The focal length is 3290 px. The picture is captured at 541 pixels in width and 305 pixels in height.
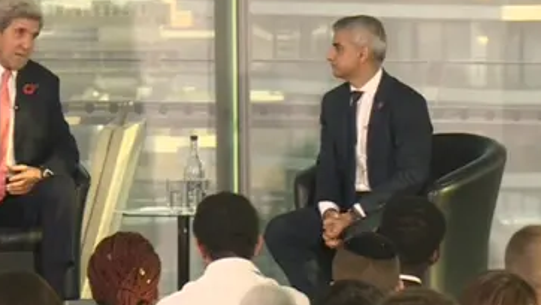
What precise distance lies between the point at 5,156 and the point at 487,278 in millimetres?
5690

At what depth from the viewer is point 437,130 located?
1588 cm

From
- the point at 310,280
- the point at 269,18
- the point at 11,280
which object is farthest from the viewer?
the point at 269,18

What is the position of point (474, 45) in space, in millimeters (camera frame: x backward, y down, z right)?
(-15694, -509, 971)

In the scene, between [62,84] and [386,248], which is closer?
[386,248]

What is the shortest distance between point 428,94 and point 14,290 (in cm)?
882

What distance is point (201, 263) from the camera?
648 inches

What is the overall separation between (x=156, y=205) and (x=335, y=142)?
10.2 feet

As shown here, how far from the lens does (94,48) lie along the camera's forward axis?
16116 millimetres

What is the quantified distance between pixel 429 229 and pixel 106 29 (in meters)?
5.80

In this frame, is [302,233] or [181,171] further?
[181,171]

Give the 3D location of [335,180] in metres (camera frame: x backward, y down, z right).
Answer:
(-12.50, 0.10, 0.25)

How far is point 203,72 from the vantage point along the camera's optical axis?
16230mm

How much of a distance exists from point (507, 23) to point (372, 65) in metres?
3.31

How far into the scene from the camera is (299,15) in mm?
16061

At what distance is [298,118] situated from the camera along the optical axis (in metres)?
16.1

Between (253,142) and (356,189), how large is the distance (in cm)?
389

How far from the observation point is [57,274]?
1225 cm

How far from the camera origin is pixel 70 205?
1226cm

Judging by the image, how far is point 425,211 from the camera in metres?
10.7

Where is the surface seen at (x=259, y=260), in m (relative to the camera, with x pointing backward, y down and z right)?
(-16.46, 0.54, -0.06)

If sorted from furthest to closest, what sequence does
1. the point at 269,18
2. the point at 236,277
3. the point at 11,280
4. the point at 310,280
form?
the point at 269,18 → the point at 310,280 → the point at 236,277 → the point at 11,280

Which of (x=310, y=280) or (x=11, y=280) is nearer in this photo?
(x=11, y=280)
